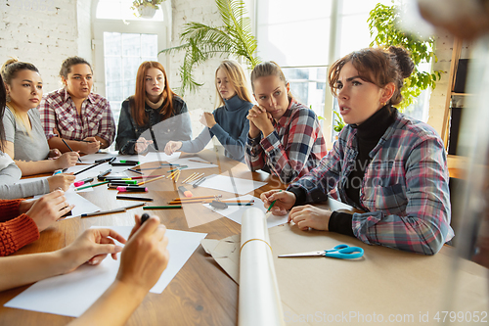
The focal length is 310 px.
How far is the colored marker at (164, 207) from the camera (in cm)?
102.1
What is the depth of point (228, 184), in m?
1.312
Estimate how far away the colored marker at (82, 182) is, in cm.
128.7
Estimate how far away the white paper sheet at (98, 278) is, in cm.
58.3
